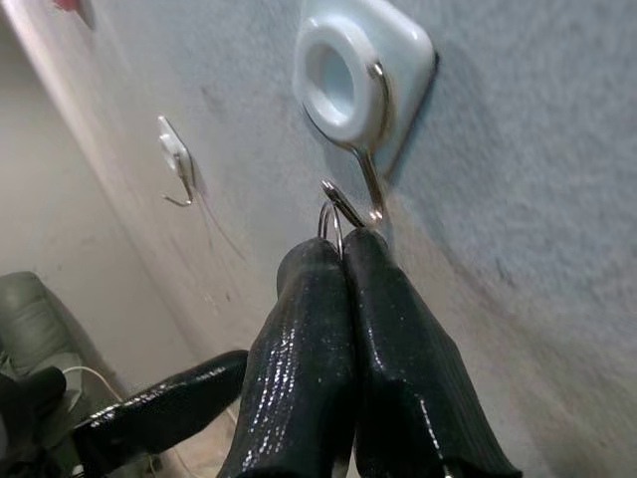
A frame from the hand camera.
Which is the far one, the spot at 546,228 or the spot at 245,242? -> spot at 245,242
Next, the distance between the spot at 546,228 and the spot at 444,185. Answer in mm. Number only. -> 26
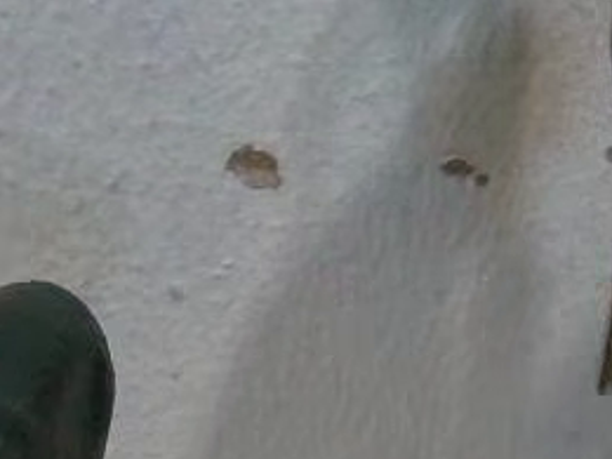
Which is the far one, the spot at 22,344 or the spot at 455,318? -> spot at 455,318
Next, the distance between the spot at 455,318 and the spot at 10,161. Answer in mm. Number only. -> 84
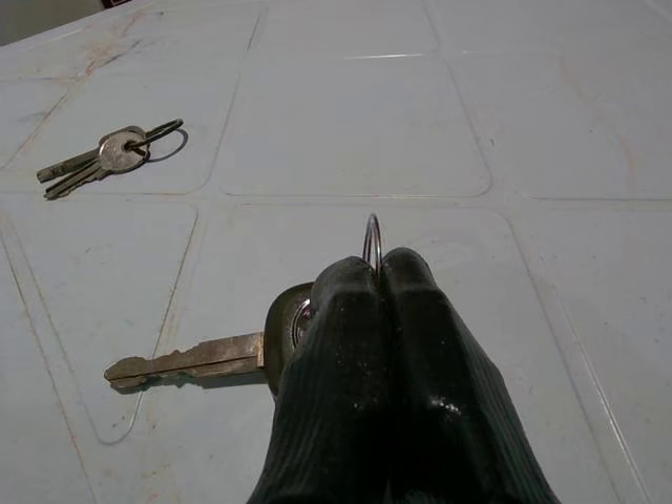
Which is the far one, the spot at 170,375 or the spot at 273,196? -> spot at 273,196
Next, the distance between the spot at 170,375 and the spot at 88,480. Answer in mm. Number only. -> 27
